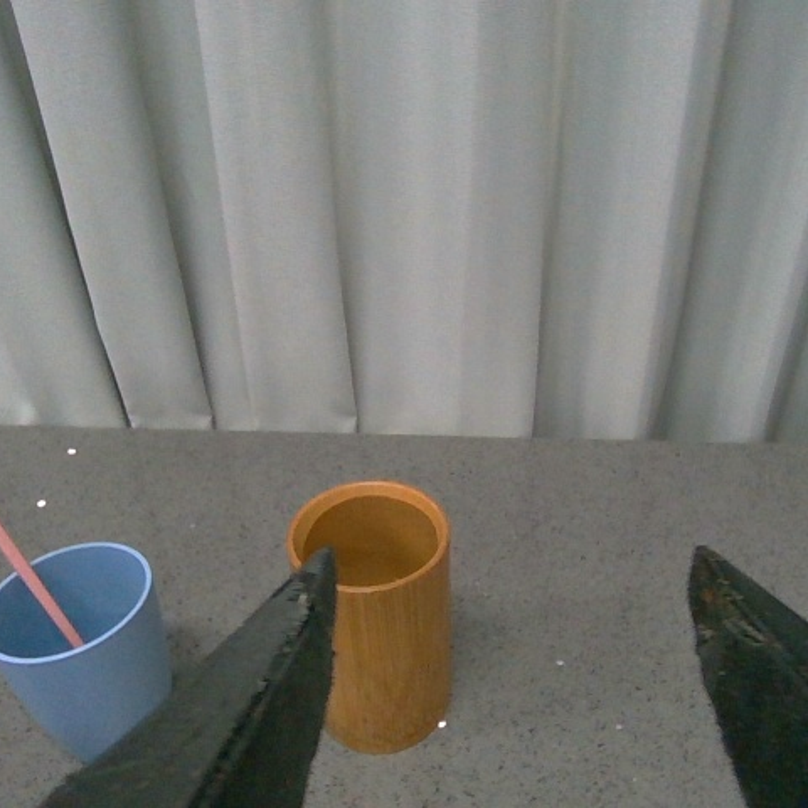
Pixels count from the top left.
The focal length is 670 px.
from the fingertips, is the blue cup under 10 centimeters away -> no
